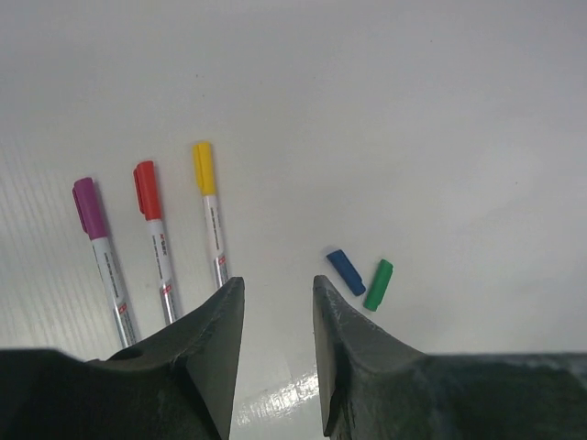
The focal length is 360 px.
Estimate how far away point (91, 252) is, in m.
0.24
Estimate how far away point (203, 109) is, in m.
0.27
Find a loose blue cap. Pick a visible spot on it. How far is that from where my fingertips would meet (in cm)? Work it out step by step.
Where the fingertips would meet: pixel (278, 283), depth ~ 14.8 cm
Loose blue cap: pixel (347, 272), depth ~ 28.2 cm
Forward = object depth - fingertip depth = 28.2 - 14.8 = 13.4 cm
Right of the fingertips ~ 4.7 cm
Down from the fingertips ~ 1.4 cm
Straight-line distance = sqrt(forward**2 + right**2 + down**2) = sqrt(13.4**2 + 4.7**2 + 1.4**2) = 14.3 cm
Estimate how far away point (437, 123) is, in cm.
33.3
